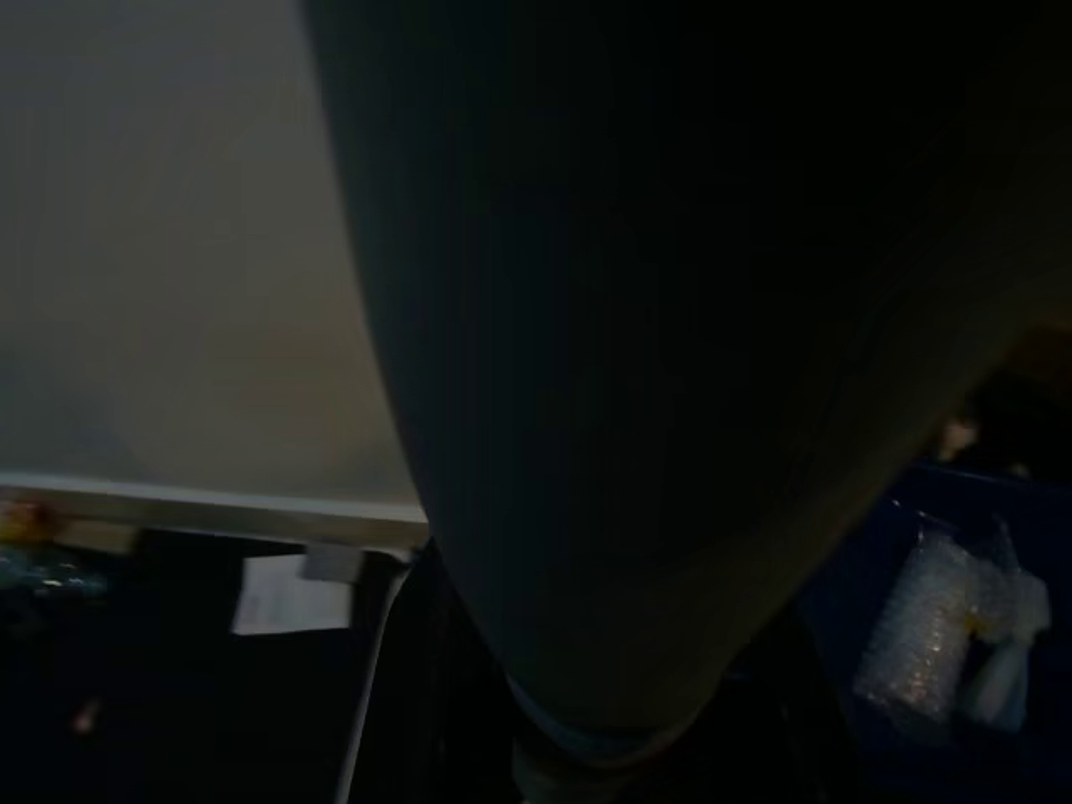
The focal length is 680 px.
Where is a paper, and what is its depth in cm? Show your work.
Position in the image: (280, 602)
Edge pixels: (242, 594), (350, 594)
Size in pixels = 350 - 242 = 108 px
Real size: about 13.5 cm
Distance from the camera = focal length * real size / size in pixels = 680 * 13.5 / 108 = 85.0 cm
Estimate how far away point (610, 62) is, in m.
0.037
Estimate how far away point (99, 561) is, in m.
0.863
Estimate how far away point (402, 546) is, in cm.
84.5
